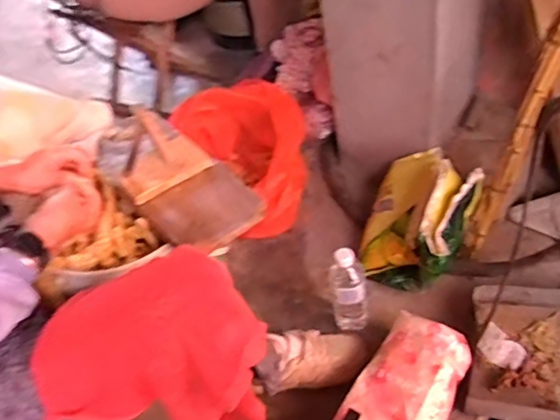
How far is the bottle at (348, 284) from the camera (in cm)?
101.5
